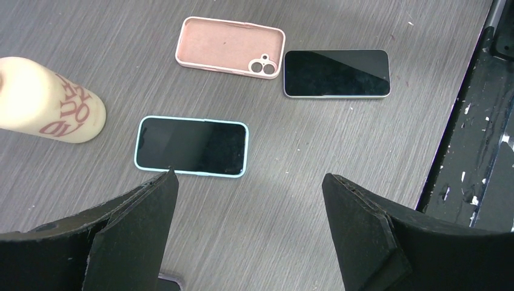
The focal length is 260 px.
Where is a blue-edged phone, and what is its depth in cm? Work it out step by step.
Pixel: (197, 145)
Endpoints: (136, 142), (247, 150)
Size in pixels = √((247 − 136)² + (150 − 142)²) = 111 px
True size ≈ 15.2 cm
Distance from the camera = focal length × true size / size in pixels = 260 × 15.2 / 111 = 35.6 cm
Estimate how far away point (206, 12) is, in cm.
39.4
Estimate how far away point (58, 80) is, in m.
0.287
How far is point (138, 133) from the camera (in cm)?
35.8
